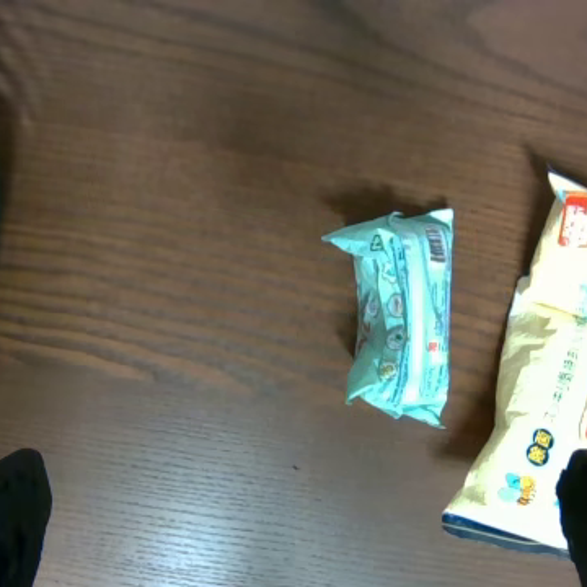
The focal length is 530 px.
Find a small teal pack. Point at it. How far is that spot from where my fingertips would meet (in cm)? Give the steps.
Where the fingertips would meet: pixel (294, 481), depth ≈ 9.5 cm
Small teal pack: pixel (398, 245), depth ≈ 28.1 cm
Ahead = object depth - fingertip depth = 28.1 - 9.5 = 18.6 cm
Right of the fingertips ≈ 5.3 cm
Down from the fingertips ≈ -6.0 cm
Distance = sqrt(ahead^2 + right^2 + down^2) = sqrt(18.6^2 + 5.3^2 + (-6.0)^2) = 20.2 cm
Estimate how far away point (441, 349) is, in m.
0.288
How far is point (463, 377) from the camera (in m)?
0.322
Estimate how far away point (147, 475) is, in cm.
30.8
